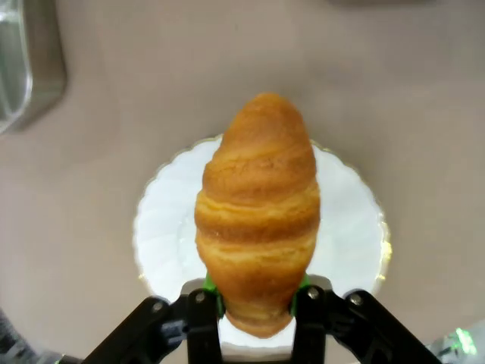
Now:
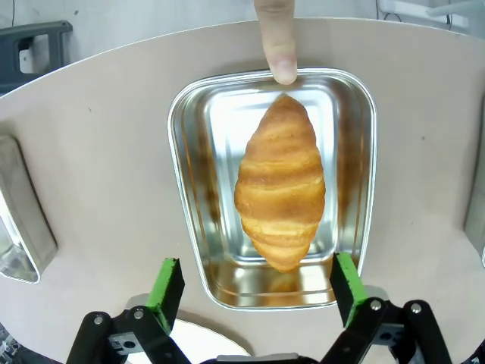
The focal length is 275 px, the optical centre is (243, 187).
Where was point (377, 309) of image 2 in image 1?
on the gripper
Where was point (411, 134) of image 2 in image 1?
out of view
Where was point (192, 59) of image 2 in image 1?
out of view
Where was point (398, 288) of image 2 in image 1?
out of view
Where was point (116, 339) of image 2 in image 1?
on the gripper
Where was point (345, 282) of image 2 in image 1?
on the gripper
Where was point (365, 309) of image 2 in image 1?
on the gripper
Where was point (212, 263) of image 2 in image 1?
out of view
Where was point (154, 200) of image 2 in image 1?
out of view
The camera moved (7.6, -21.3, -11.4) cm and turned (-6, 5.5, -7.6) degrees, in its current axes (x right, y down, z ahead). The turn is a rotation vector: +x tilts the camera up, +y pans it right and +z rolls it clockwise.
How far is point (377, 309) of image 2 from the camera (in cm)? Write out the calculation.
In image 1: it moves with the camera, so can't triangulate
Depth ~ 8.6 cm
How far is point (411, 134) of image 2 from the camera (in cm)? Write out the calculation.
In image 1: out of view, so can't triangulate
Depth ~ 19.8 cm
